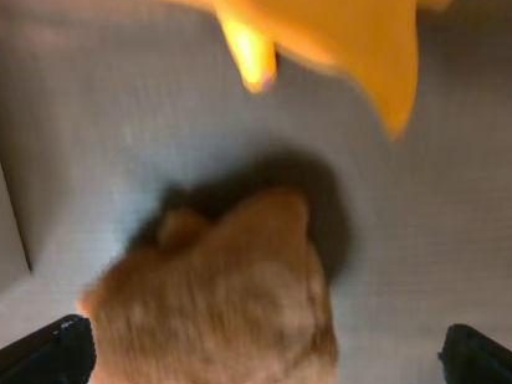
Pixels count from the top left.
Query: If an object sitting exactly at the photo's centre swapped places with the yellow toy located at 338,25, which way would that object move, right or left?
Result: right
Query: Imagine showing someone this image flipped left-to-right; which object would they see farther right, the yellow toy located at 338,25 or the brown toy located at 206,310?
Result: the brown toy
